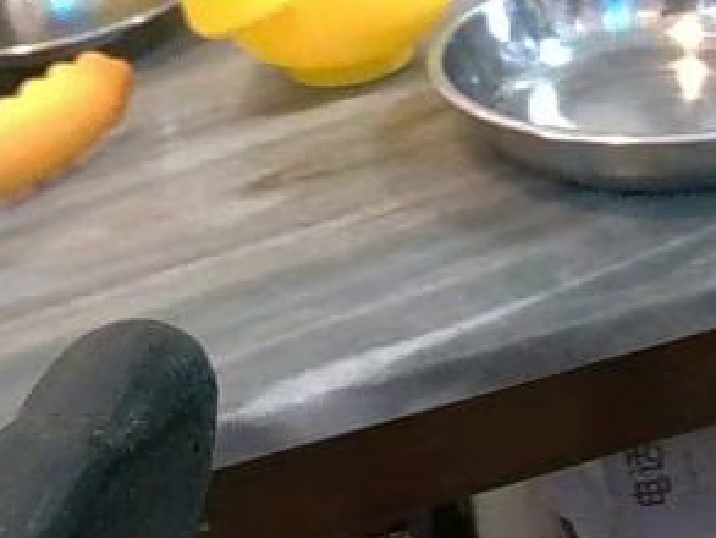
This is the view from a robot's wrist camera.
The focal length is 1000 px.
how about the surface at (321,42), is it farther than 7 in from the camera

yep

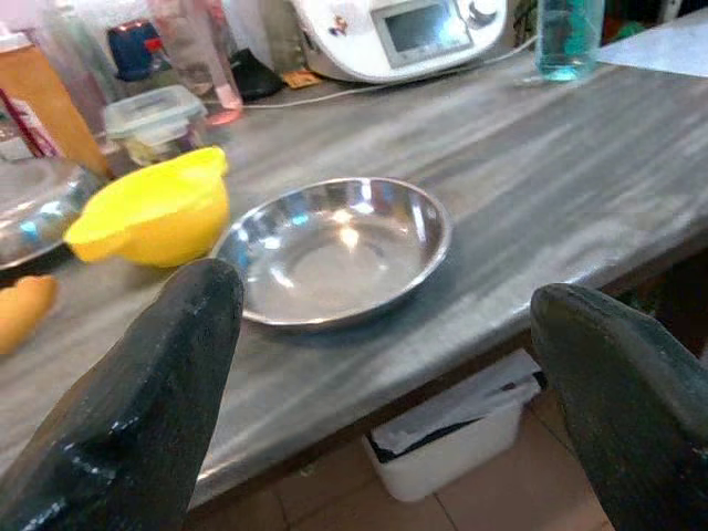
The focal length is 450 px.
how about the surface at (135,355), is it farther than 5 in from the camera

nope

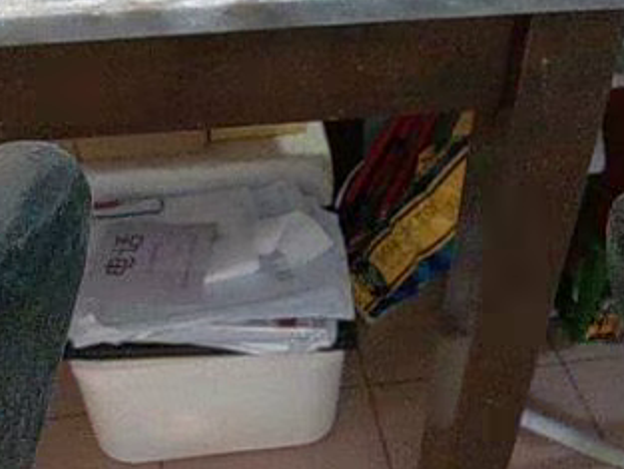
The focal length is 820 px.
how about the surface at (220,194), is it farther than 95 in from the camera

nope

